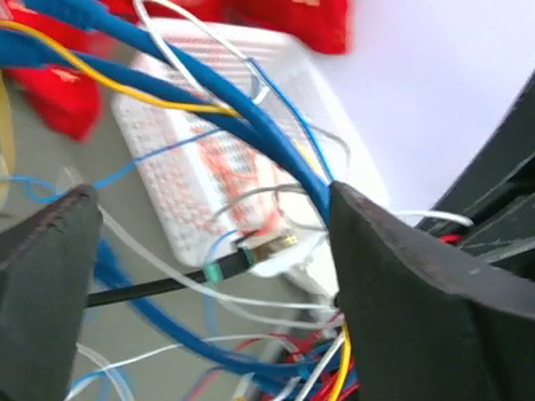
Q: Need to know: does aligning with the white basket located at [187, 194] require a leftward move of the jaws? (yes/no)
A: Yes.
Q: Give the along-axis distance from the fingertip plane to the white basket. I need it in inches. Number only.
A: 7.3
